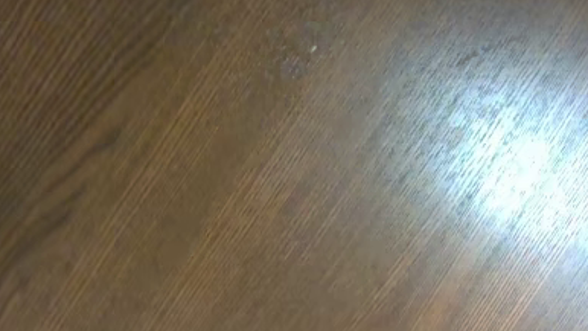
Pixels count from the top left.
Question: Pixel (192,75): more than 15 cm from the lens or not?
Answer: Yep.

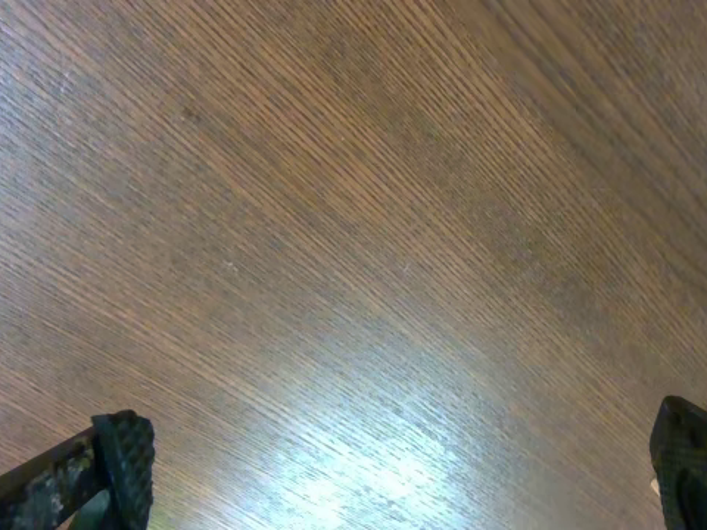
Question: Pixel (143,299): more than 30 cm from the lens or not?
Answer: Nope.

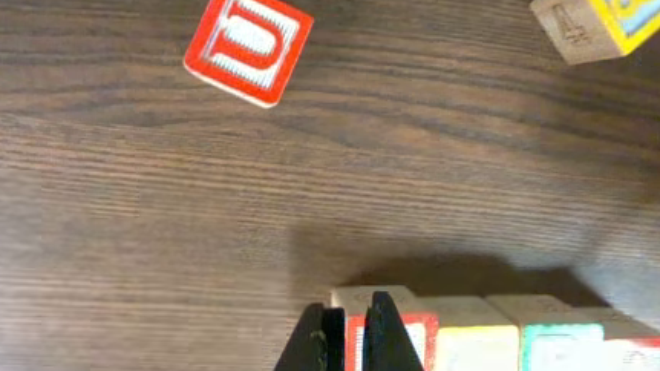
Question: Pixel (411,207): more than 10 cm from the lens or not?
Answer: Yep.

